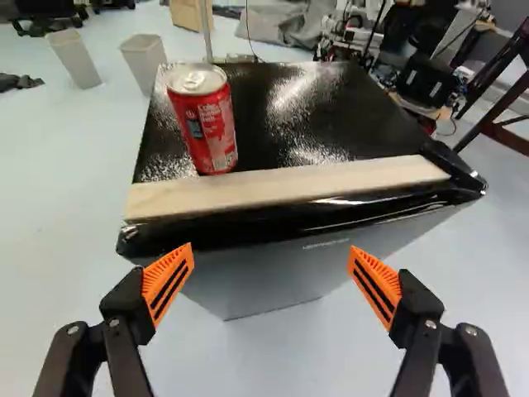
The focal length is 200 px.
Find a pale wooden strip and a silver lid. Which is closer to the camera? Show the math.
Pale wooden strip: at (249, 189), depth ~ 25.1 cm
Silver lid: at (190, 78), depth ~ 18.1 cm
Comparison: 18.1 < 25.1
Closer to the camera: silver lid
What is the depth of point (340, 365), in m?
0.795
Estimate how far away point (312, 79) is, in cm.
43.3
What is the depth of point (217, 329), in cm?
82.3
